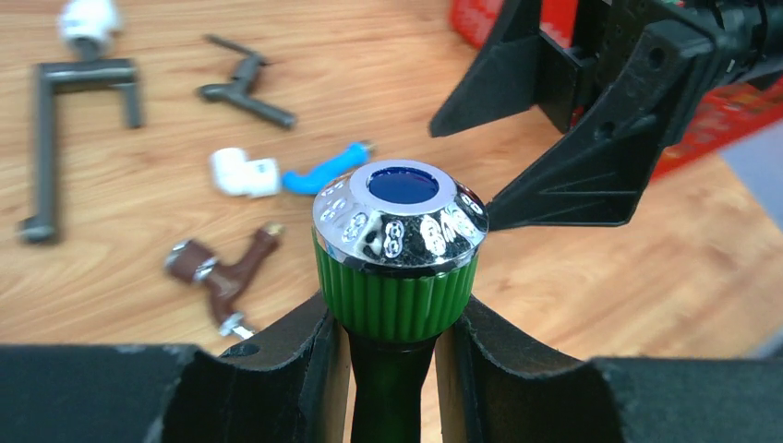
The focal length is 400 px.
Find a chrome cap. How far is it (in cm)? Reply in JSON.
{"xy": [398, 216], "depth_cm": 7.9}
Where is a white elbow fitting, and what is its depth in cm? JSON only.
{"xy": [243, 177], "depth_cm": 38.4}
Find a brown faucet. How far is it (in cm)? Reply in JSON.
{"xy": [194, 267], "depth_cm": 33.9}
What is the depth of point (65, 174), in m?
0.372
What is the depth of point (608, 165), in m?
0.192
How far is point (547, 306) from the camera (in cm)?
45.1
